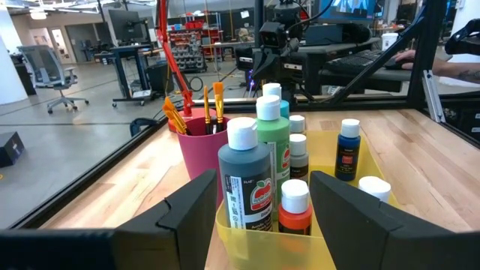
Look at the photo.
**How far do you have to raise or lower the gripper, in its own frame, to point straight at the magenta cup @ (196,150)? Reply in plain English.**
Go 7.1 cm down.

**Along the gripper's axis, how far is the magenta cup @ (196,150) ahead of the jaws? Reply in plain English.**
Around 20.2 cm forward.

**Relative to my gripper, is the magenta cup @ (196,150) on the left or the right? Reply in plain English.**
Left for the magenta cup @ (196,150).

